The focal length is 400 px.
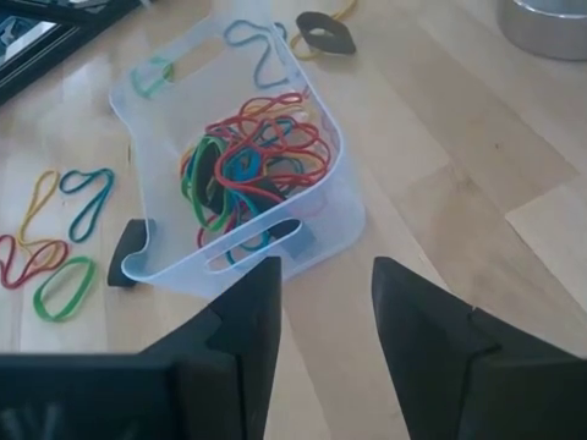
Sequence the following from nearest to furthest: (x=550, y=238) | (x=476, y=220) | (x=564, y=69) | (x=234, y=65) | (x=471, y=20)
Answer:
(x=550, y=238), (x=476, y=220), (x=564, y=69), (x=471, y=20), (x=234, y=65)

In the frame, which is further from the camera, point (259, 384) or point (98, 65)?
point (98, 65)

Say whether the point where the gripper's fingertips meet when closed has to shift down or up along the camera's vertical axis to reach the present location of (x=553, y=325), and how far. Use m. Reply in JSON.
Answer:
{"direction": "down", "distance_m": 0.032}

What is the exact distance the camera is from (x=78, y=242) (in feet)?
1.209

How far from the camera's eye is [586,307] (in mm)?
189

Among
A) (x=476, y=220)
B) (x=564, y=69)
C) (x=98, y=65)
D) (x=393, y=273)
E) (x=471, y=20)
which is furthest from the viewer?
(x=98, y=65)

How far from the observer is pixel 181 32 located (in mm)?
484

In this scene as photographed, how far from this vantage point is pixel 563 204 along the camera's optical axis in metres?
0.215

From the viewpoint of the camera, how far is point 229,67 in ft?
1.327

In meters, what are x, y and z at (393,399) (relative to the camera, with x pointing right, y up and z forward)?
(0.051, -0.092, 0.204)

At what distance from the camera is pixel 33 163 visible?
47.8cm

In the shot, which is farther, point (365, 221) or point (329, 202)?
point (365, 221)

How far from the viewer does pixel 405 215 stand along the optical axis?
0.249 meters

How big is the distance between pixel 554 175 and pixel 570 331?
0.088m

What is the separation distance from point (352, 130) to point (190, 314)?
180 millimetres

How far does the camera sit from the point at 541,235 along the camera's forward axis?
21.2 cm

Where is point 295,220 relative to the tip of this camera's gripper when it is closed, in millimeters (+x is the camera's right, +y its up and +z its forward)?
(-8, 18, 112)

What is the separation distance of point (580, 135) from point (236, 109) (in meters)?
0.265

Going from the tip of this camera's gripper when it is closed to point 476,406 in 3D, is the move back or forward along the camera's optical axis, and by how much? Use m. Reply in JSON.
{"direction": "back", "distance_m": 0.048}

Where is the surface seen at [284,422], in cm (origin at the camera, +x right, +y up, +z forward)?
(-0.5, -11.2, 21.9)

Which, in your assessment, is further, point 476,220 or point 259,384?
point 476,220

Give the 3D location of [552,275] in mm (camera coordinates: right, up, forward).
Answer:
(131, -28, 201)

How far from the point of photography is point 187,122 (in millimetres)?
389

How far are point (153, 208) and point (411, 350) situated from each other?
1.004 ft

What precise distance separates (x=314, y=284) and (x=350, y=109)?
14.4cm

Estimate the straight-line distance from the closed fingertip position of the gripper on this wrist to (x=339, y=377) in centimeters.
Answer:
13.1

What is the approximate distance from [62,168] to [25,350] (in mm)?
207
